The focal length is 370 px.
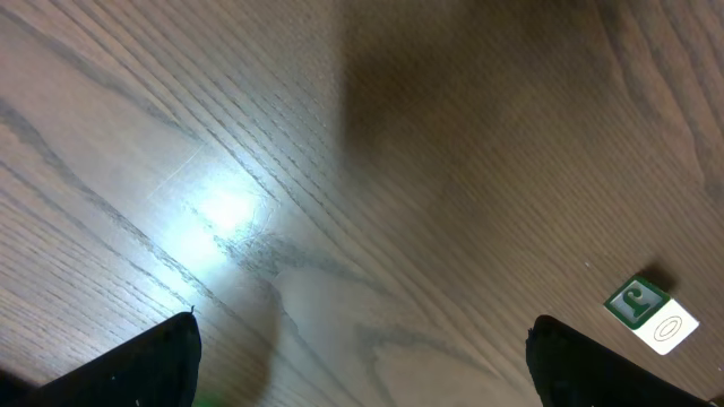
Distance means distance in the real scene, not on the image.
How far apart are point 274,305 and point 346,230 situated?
0.068m

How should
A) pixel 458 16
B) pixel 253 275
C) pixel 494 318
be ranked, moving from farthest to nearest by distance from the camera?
pixel 494 318 → pixel 253 275 → pixel 458 16

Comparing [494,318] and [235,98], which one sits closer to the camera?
[235,98]

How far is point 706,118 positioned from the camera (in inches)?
8.51

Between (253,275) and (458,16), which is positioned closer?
(458,16)

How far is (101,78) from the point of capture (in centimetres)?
18.6

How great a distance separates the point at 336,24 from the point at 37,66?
0.497 feet

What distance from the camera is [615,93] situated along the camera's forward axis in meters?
0.208

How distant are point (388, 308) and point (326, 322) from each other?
1.63 inches

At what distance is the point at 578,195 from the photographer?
0.224m

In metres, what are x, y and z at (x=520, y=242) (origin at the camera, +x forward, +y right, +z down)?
(0.231, 0.098, 0.024)

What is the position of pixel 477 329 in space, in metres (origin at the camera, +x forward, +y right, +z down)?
(0.247, 0.076, 0.085)

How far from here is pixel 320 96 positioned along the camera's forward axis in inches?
7.75

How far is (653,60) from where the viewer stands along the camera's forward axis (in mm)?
204

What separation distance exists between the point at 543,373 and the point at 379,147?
0.144m

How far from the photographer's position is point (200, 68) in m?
0.189

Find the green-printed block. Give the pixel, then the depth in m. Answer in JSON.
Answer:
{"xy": [648, 314], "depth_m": 0.224}

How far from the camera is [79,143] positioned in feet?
0.639
